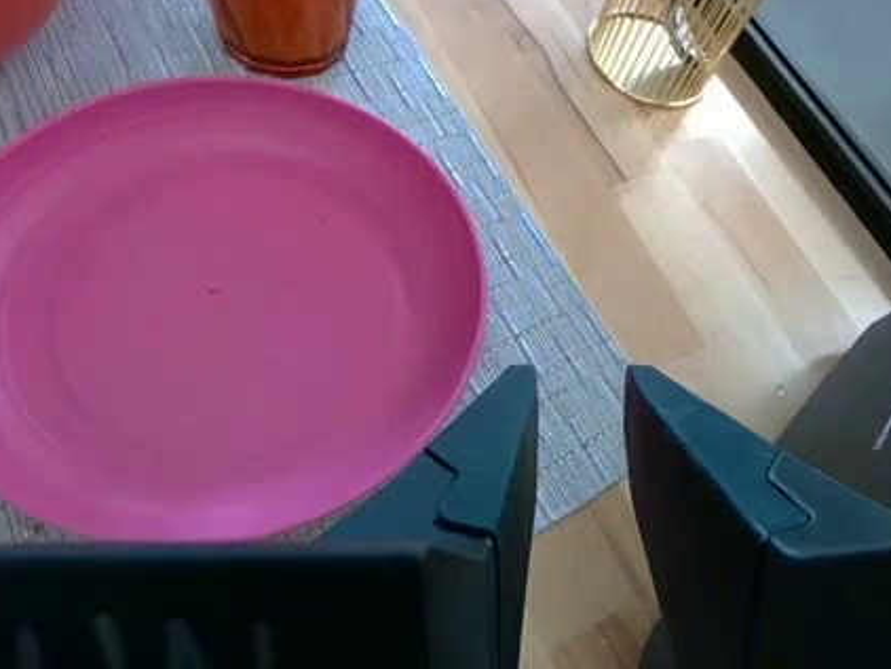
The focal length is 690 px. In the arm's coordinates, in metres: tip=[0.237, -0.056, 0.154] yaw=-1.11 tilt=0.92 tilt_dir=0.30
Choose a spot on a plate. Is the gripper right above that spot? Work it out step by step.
Plate: at (199, 298)
Spot straight below the gripper: (466, 569)
Gap right in the image: about -0.110 m
Gap up in the image: about 0.095 m
Image right, in the arm's axes = (cos(yaw), sin(yaw)) = (cos(-1.11), sin(-1.11)) = (0.445, -0.896)
Image up, in the arm's axes = (-sin(yaw), cos(yaw)) = (0.896, 0.445)
Move = gap right * image right + gap up * image up = -0.110 * (0.445, -0.896) + 0.095 * (0.896, 0.445) = (0.036, 0.141) m
New position = tip + move = (0.237, -0.056) + (0.036, 0.141) = (0.273, 0.085) m
Distance to move = sqrt(0.036^2 + 0.141^2) = 0.146 m
Lined up (within 0.02 m)? 0.146 >= 0.02, so no
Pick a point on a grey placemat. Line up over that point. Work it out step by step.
Grey placemat: at (127, 36)
Spot straight below the gripper: (466, 569)
Gap right in the image: about -0.176 m
Gap up in the image: about 0.232 m
Image right, in the arm's axes = (cos(yaw), sin(yaw)) = (cos(-1.11), sin(-1.11)) = (0.445, -0.896)
Image up, in the arm's axes = (-sin(yaw), cos(yaw)) = (0.896, 0.445)
Move = gap right * image right + gap up * image up = -0.176 * (0.445, -0.896) + 0.232 * (0.896, 0.445) = (0.130, 0.261) m
New position = tip + move = (0.237, -0.056) + (0.130, 0.261) = (0.367, 0.205) m
Distance to move = sqrt(0.130^2 + 0.261^2) = 0.292 m
Lined up before the move (within 0.02 m)? 0.292 >= 0.02, so no
